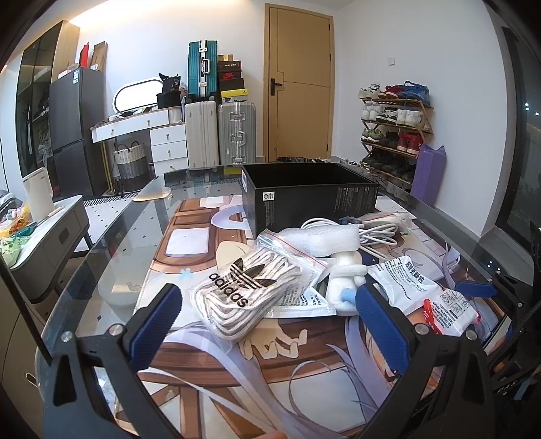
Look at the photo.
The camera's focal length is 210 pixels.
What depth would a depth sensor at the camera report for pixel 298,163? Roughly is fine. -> Approximately 335 mm.
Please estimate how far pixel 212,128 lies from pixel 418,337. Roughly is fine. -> Approximately 1948 mm.
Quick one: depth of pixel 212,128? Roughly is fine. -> Approximately 1685 mm.
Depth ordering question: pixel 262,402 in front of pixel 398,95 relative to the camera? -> Yes.
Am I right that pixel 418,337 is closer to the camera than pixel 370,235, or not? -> Yes.
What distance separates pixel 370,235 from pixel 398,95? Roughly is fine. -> Approximately 1582 mm.
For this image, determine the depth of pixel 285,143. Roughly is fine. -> Approximately 2440 mm.
